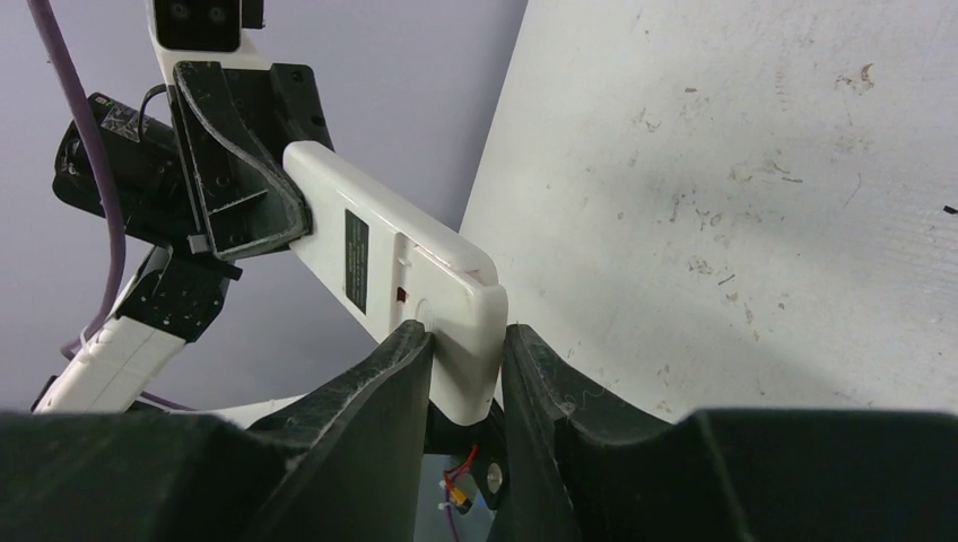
The axial distance from the jaws to the black label at (357, 228) is 4 cm.
The black label at (357, 228) is positioned to the gripper's left.
